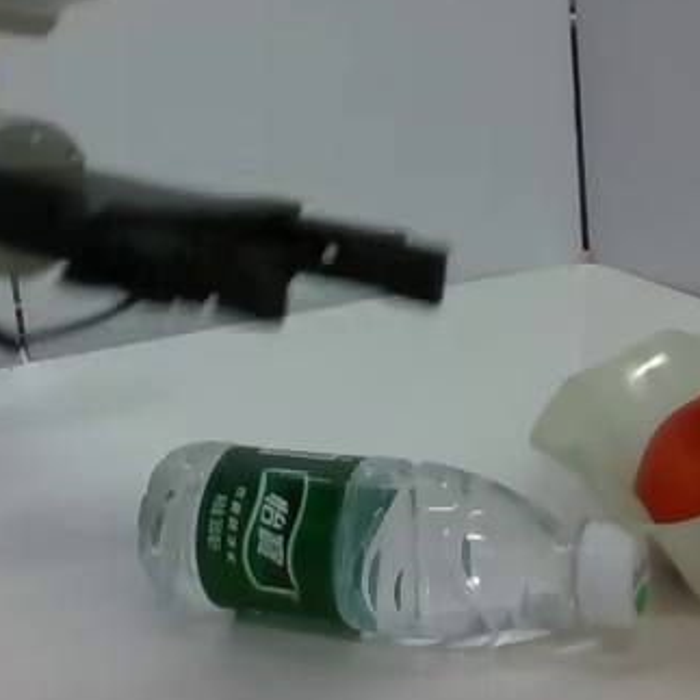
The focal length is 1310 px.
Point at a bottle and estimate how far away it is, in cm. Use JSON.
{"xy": [386, 542], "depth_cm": 44.4}
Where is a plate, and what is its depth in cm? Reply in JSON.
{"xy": [646, 404], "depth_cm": 55.0}
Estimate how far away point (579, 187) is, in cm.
93.7
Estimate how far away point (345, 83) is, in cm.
88.2
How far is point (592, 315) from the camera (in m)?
0.820
